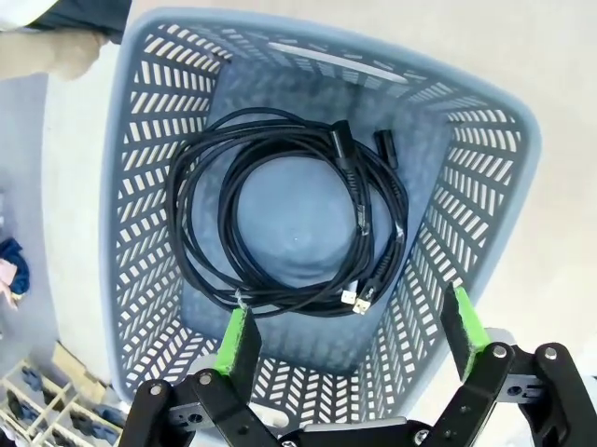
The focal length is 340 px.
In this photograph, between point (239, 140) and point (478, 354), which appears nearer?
point (478, 354)

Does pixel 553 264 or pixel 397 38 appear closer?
pixel 397 38

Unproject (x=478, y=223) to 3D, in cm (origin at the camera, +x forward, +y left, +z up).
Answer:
(17.8, -10.3, 0.3)

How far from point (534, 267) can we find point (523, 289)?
25mm

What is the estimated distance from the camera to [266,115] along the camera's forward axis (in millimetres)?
267

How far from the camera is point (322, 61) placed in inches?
7.52

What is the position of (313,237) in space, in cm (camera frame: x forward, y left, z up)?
(29.9, -1.2, -0.7)

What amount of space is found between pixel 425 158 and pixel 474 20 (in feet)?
0.430

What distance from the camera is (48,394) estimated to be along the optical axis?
6.849 ft

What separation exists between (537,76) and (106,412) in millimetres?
2977

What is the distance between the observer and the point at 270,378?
32.1 cm

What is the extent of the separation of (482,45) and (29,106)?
6.545 feet

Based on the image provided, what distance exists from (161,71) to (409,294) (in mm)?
243

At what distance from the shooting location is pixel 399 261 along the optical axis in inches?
10.87

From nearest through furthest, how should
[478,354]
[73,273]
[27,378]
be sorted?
[478,354] → [73,273] → [27,378]

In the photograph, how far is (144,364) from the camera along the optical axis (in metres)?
0.279

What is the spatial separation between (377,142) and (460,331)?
7.15 inches

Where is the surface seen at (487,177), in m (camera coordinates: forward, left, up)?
(0.177, -0.111, 0.030)

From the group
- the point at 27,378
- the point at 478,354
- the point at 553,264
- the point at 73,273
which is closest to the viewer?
the point at 478,354

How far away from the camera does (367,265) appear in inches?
11.04

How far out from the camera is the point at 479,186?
7.24 inches

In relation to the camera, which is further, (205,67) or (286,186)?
(286,186)

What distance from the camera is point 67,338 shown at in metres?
1.859
